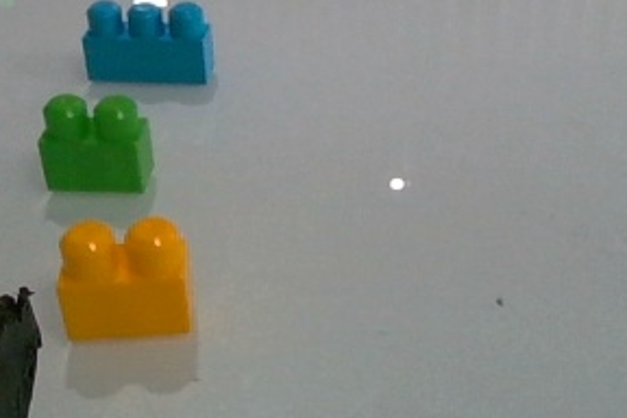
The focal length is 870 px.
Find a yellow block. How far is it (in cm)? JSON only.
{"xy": [127, 286], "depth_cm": 42.5}
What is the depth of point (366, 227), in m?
0.521
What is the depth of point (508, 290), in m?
0.469
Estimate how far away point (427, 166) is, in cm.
57.5
